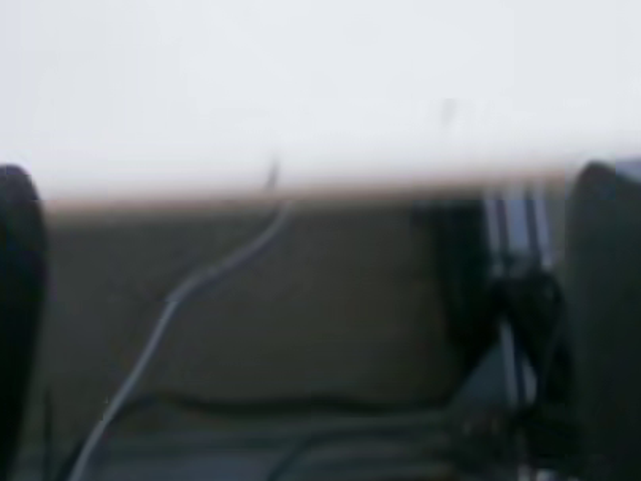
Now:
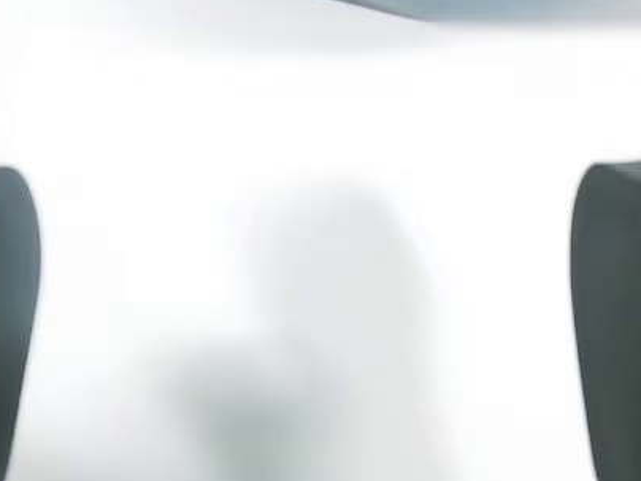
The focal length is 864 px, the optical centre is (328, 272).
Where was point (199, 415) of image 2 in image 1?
out of view
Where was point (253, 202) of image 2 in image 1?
out of view
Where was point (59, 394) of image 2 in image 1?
out of view
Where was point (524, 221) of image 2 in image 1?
out of view
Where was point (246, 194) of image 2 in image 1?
out of view
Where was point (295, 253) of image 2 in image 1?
out of view
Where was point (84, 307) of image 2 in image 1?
out of view
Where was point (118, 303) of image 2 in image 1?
out of view
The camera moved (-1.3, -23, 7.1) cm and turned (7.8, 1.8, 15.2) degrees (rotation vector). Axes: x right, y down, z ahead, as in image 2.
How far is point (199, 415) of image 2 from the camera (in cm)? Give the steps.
Match in image 1: out of view, so can't triangulate
Depth by eye ~ 19.3 cm
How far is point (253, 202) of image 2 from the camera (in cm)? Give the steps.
Match in image 1: out of view, so can't triangulate
Depth by eye ~ 20.3 cm
